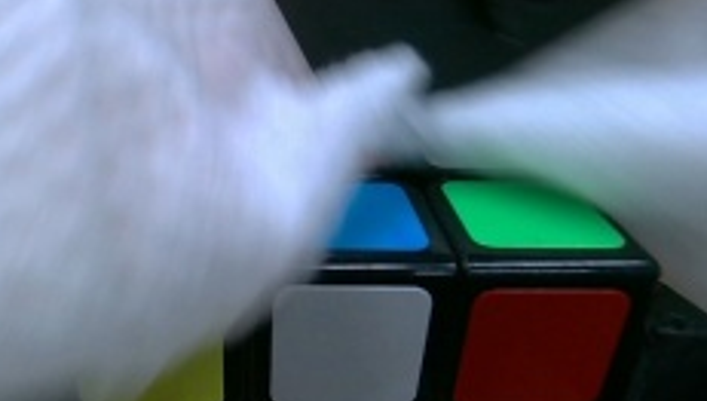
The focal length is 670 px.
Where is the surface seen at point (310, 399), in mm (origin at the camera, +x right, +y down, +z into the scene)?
(-5, 21, 70)

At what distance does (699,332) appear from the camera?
0.237 ft

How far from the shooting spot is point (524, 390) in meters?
0.073

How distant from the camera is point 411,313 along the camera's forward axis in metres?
0.067

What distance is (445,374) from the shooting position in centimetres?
7.1

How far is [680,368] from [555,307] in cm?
1.5

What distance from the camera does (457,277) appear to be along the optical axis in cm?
6.6

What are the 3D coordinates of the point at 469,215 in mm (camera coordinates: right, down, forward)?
(12, 2, 73)

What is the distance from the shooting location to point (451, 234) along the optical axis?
0.070 metres

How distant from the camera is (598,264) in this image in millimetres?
68

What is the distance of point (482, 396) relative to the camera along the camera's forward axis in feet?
0.237

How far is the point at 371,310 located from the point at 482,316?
0.011 metres

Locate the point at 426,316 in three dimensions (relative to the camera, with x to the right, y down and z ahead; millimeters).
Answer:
(7, 12, 67)

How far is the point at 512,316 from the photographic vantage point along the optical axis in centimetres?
6.9
